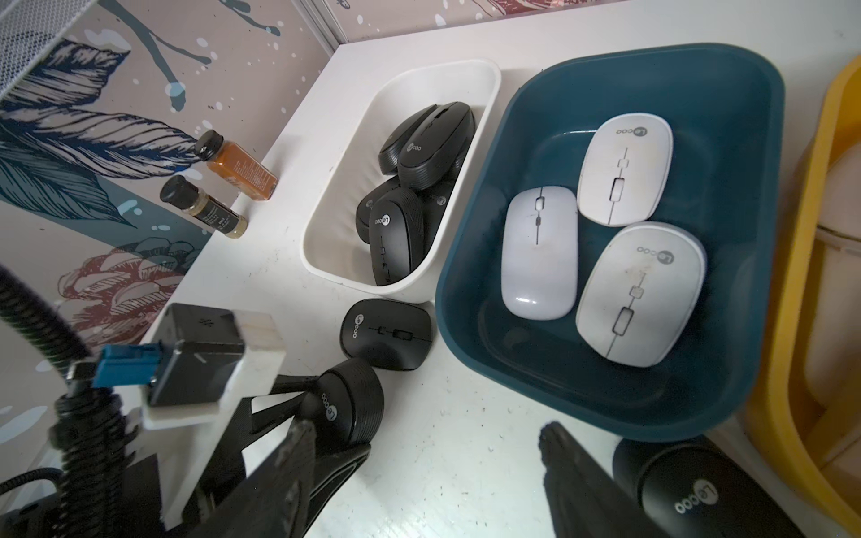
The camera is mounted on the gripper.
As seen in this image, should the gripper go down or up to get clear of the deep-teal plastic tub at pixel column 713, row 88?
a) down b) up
a
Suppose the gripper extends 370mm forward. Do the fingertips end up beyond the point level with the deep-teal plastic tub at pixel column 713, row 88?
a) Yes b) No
a
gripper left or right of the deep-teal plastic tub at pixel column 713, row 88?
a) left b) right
a
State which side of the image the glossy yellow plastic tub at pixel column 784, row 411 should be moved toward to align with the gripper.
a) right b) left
b
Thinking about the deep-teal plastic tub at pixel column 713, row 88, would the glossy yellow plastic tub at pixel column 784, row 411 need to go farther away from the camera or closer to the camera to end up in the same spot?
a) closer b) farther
b
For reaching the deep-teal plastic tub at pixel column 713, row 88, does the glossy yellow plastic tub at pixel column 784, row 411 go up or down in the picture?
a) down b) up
b
